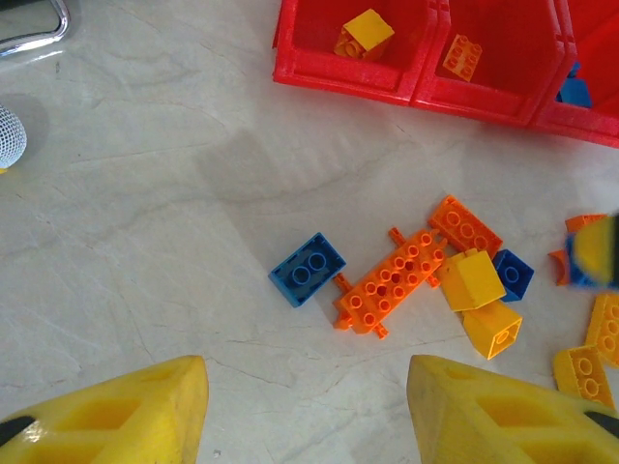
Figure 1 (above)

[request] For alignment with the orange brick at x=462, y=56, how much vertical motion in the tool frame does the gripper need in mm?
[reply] Up: 66 millimetres
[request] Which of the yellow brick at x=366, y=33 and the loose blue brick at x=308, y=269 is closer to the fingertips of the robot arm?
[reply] The loose blue brick
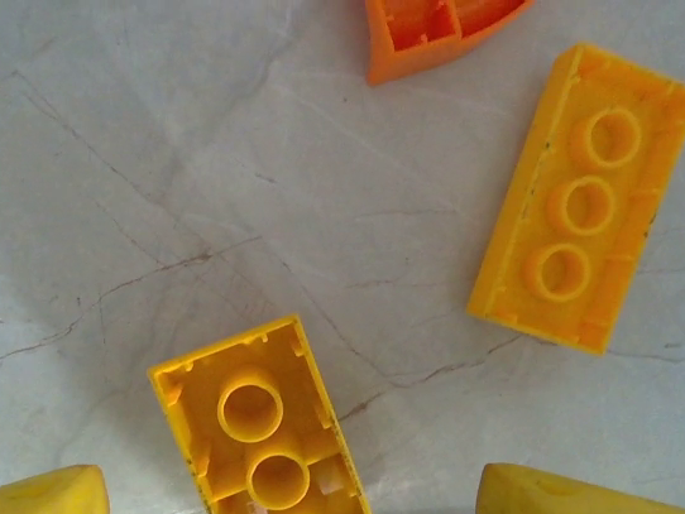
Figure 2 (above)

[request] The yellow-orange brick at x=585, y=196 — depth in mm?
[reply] 114 millimetres
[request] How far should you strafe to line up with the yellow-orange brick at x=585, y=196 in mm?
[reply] Right: 68 millimetres
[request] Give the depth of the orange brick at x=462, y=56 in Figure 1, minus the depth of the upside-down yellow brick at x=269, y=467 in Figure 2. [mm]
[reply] 259 millimetres
